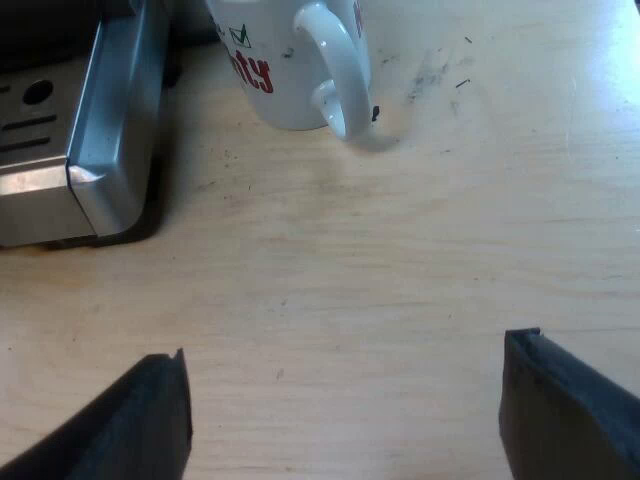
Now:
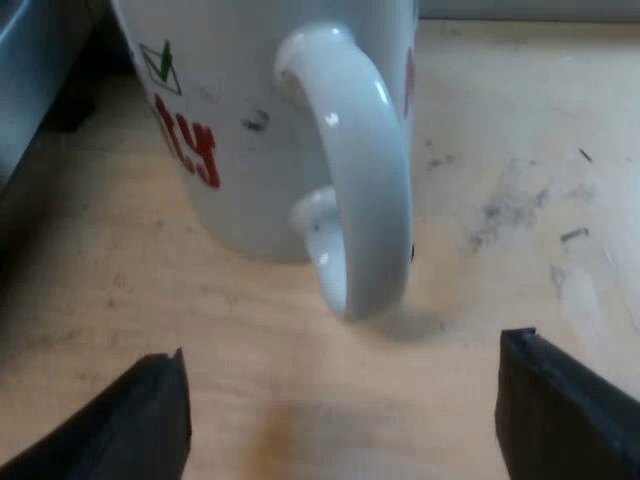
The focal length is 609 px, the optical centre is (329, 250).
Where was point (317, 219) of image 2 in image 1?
[325, 98]
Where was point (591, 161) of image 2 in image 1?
[471, 42]
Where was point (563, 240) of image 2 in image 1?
[457, 87]
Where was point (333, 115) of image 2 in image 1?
[323, 42]
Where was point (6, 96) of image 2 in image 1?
[147, 68]
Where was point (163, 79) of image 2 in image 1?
[241, 42]
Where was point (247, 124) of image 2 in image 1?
[284, 55]
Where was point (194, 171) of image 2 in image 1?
[258, 87]
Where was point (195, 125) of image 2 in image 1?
[259, 61]
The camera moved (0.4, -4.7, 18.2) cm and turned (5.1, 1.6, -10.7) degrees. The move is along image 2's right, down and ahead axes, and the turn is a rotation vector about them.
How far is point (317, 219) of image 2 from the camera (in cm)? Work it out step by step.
Match in image 1: (325, 98)
Lens distortion: small
Without the rotation = (325, 98) rotated by (-5.1, -1.6, 10.7) degrees = (331, 154)
Shift in y = 154 - 219 = -65 px
Pixels from centre = 154 - 250 = -96 px
Depth = (focal length * move down - pixels from centre * move ahead) / shift = (609 * (-4.7) - (-96) * 18.2) / (-65) = (-2862.3 - (-1747.2)) / (-65) = -1115.1 / (-65) = 17.2 cm
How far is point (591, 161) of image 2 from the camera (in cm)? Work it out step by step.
Match in image 1: (471, 42)
Lens distortion: small
Without the rotation = (471, 42) rotated by (-5.1, -1.6, 10.7) degrees = (480, 129)
Shift in x = 480 - 591 = -111 px
Pixels from centre = 480 - 329 = 151 px
Depth = (focal length * move right - pixels from centre * move ahead) / shift = (609 * 0.4 - 151 * 18.2) / (-111) = (243.6 - 2748.2) / (-111) = -2504.6 / (-111) = 22.6 cm
